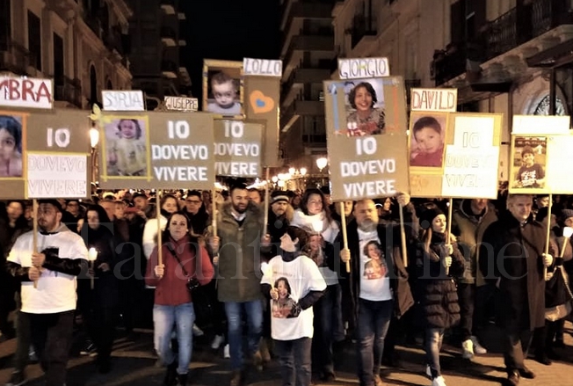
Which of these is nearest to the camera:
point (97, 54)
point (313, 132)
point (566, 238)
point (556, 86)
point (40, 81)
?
point (40, 81)

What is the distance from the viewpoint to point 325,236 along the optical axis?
6.70 metres

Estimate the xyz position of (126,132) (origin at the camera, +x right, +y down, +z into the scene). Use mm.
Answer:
(-1675, -633, 6387)

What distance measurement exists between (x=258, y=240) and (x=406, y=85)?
1985 centimetres

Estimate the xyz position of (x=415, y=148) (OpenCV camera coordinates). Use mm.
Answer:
(1422, -495, 6701)

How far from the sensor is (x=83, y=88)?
32.6 m

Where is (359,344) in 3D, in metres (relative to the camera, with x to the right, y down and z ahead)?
(0.71, 1.46, 5.85)

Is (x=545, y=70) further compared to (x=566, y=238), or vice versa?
(x=545, y=70)

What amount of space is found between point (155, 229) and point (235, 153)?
129 centimetres

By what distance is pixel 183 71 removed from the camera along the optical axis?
77.1 m

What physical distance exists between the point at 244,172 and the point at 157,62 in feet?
180

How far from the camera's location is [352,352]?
25.2 ft

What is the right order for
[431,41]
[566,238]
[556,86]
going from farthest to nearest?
1. [431,41]
2. [556,86]
3. [566,238]

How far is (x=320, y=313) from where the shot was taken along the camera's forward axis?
21.4 ft

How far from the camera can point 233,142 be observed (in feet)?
23.6

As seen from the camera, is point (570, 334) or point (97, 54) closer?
point (570, 334)

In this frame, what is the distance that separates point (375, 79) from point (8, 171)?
3755mm

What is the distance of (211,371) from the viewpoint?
22.8ft

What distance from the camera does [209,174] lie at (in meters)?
6.47

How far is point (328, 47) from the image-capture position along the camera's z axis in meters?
53.9

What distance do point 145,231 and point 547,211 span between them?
15.8 feet

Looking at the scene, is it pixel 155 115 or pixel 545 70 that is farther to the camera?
pixel 545 70

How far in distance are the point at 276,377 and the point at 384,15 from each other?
2584cm
